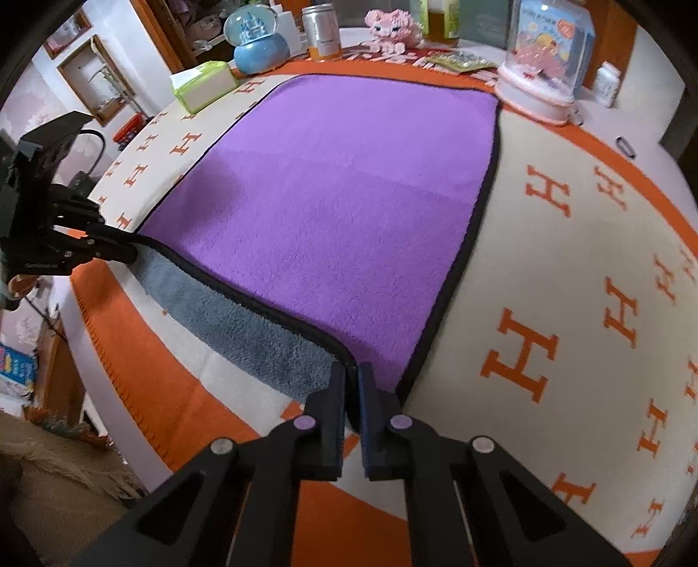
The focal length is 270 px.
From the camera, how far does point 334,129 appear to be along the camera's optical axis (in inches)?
8.51

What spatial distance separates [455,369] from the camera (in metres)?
0.138

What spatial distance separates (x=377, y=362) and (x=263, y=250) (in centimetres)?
10.9

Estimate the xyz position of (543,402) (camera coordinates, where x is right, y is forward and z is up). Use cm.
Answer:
(11.6, 12.1, -6.2)

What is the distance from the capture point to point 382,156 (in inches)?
7.64

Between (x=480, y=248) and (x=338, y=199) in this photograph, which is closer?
(x=480, y=248)

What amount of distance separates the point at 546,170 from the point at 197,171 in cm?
35.3

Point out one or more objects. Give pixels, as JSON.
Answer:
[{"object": "green tissue box", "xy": [202, 85]}, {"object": "can", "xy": [323, 31]}, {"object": "domed ornament", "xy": [541, 65]}, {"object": "pink toy", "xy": [390, 24]}, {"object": "blue snow globe", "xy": [258, 39]}]

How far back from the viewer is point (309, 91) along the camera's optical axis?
0.255 metres

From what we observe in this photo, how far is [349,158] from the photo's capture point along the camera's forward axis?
7.80 inches

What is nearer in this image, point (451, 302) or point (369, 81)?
point (451, 302)

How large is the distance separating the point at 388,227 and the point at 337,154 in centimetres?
8.9

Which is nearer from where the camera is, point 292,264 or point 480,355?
point 480,355

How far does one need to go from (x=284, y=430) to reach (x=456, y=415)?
0.101 m

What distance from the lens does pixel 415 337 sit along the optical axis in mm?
145

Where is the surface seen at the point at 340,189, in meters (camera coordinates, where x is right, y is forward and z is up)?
(-0.007, 0.188, 0.083)

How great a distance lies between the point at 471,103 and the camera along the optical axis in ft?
0.674

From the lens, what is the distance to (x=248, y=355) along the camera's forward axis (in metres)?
0.145
